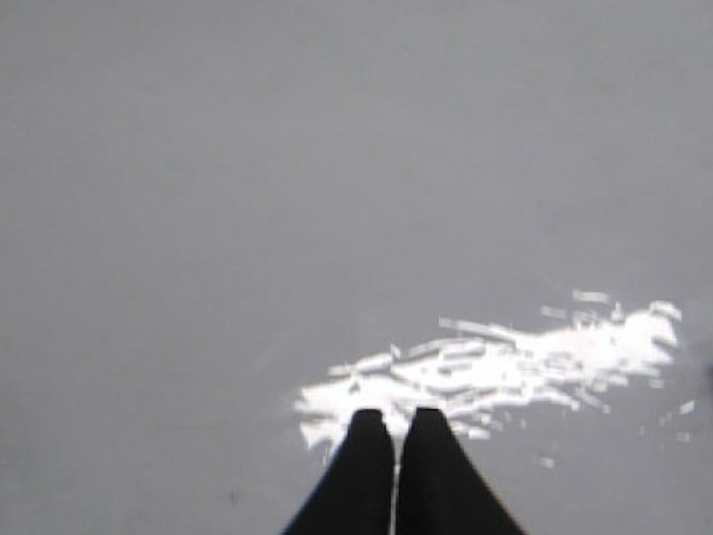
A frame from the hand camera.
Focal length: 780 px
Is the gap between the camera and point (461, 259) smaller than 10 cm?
No
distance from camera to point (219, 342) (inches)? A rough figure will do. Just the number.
12
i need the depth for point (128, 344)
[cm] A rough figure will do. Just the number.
30
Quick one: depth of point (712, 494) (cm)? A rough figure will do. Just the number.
28
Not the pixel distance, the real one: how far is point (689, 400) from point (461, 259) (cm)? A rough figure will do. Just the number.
11
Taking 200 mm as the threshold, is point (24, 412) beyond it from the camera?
Yes
